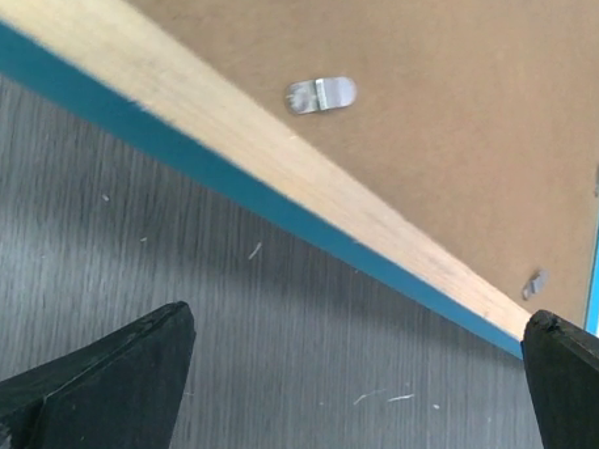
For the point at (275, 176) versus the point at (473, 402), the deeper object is the point at (473, 402).
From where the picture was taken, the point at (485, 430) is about 323mm away.
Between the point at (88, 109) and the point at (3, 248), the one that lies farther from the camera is the point at (3, 248).
